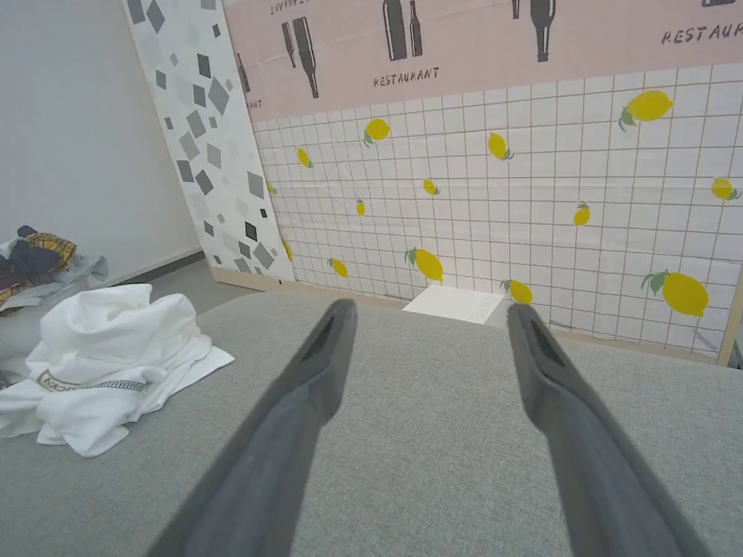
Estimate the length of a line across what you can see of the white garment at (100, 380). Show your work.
True span ≈ 11.7 cm
Edges: (51, 311), (130, 422)
Span in the image = √((130 − 51)² + (422 − 311)²) = 136 px
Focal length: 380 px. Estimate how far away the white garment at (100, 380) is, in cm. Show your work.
Depth = focal length × true span / span in the image = 380 × 11.7 / 136 = 32.7 cm
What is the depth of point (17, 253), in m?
1.111
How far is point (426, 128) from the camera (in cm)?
89.4
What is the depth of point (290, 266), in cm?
137.7
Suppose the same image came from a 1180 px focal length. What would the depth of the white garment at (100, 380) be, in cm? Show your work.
Depth = focal length × true span / span in the image = 1180 × 11.7 / 136 = 101.5 cm
